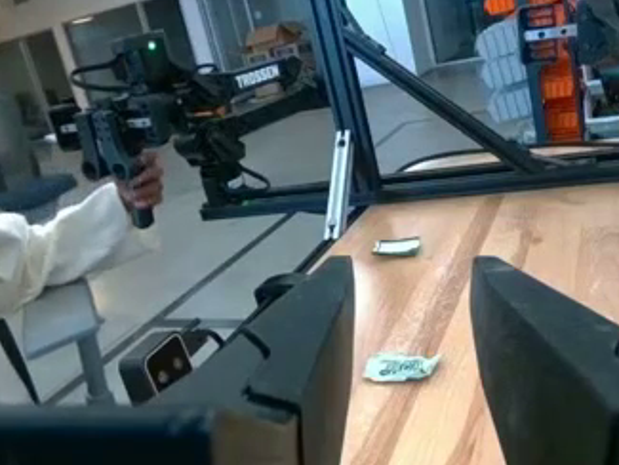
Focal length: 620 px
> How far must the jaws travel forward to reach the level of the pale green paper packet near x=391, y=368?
About 27.1 cm
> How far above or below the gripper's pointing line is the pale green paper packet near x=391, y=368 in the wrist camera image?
Down 23.1 cm
